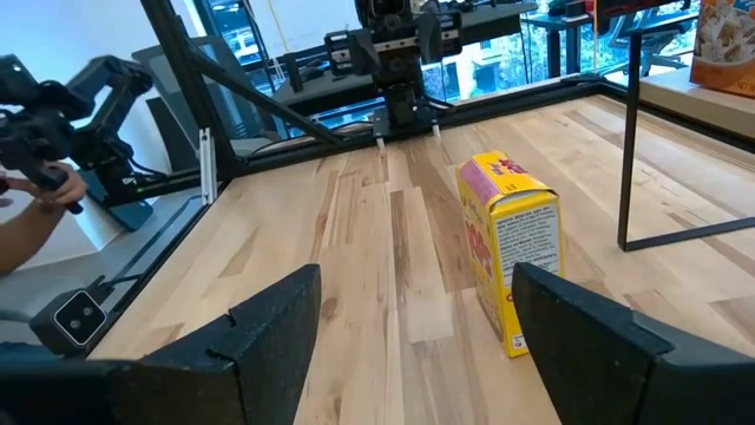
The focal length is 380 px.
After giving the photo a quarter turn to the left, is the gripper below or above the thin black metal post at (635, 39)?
Below
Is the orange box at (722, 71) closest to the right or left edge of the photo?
Right
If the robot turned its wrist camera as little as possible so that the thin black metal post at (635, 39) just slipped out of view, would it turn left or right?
Left
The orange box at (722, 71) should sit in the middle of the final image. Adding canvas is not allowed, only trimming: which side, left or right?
Left
